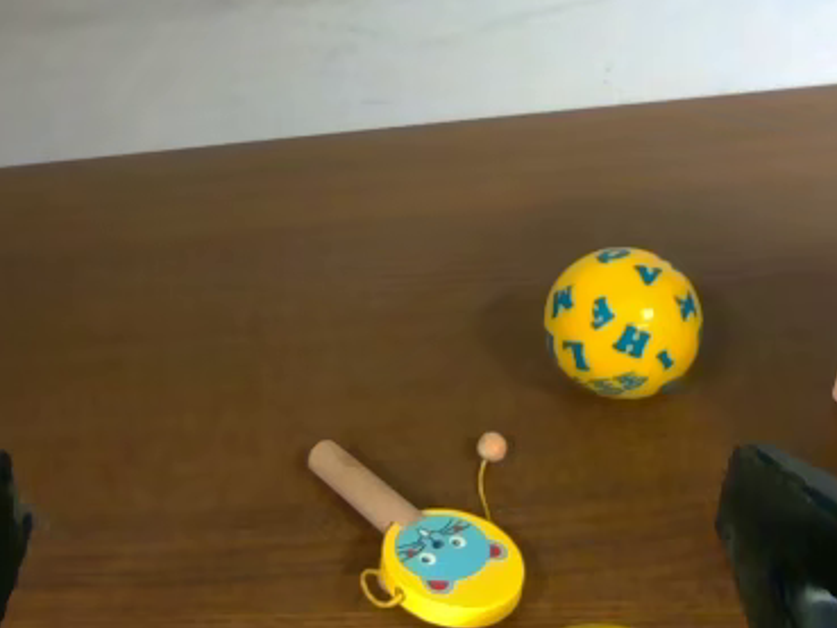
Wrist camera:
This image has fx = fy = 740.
Prompt: The yellow ball closer than 41 centimeters to the fingertips? Write 1 for yes and 0 for no.
Response: 1

